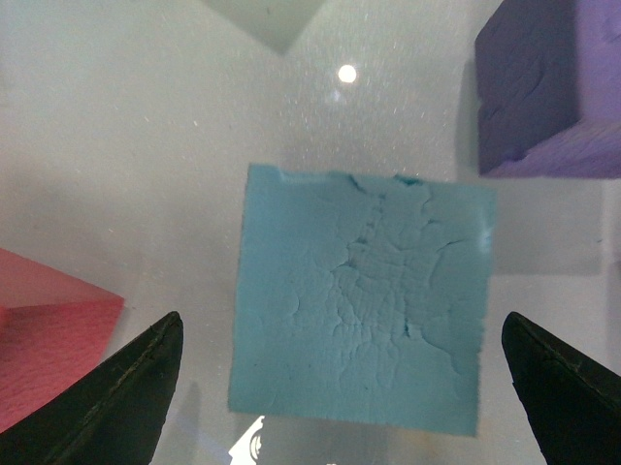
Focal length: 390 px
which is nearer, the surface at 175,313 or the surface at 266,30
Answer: surface at 175,313
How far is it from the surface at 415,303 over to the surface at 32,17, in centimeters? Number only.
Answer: 18.1
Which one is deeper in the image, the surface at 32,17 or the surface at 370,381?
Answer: surface at 32,17
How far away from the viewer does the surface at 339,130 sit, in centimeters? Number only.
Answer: 15.4
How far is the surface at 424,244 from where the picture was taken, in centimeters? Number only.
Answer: 8.9
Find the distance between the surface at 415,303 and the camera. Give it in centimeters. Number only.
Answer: 8.8
